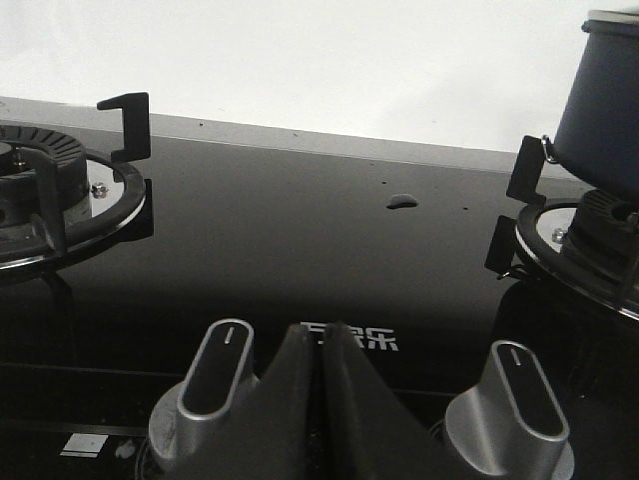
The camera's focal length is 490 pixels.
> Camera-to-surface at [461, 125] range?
561 mm.
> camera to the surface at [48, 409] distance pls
181 mm.
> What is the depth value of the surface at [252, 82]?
534 mm.
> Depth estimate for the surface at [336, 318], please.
248 mm.
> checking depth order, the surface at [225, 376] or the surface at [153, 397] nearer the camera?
The surface at [225, 376].
